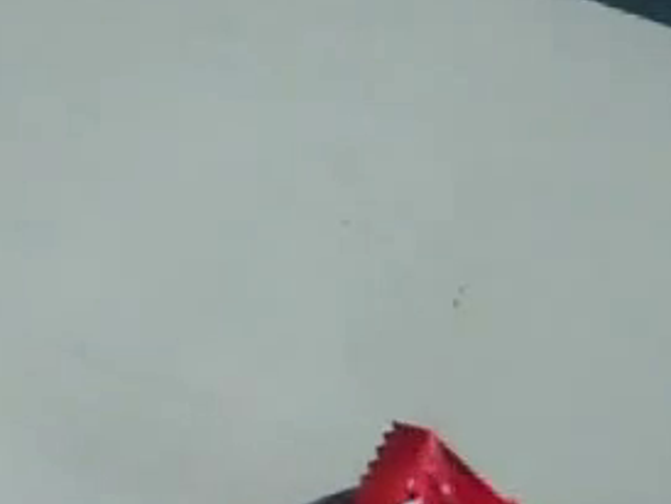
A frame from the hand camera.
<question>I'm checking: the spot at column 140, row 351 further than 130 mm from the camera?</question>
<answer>Yes.</answer>
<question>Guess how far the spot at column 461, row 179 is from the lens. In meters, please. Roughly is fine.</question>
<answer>Roughly 0.30 m from the viewpoint.</answer>
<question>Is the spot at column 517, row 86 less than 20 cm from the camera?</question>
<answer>No.</answer>
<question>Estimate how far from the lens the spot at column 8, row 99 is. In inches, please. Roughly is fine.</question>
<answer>13 in from the camera.</answer>
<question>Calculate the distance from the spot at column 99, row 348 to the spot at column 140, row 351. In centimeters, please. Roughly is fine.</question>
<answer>Looks like 1 cm.</answer>
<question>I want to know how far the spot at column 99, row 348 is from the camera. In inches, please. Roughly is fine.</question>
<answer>It's 11 in away.</answer>
